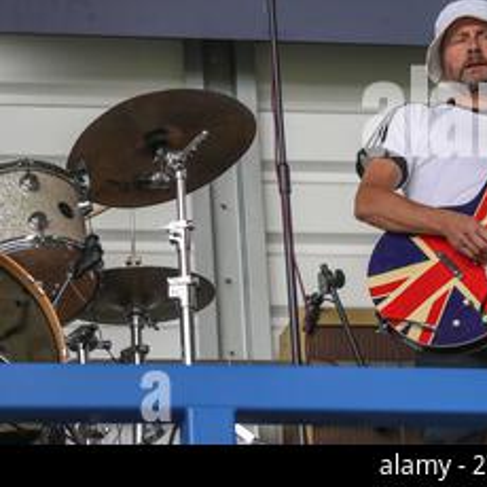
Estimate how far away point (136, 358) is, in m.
12.984
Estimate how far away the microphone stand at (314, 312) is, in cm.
1272.7
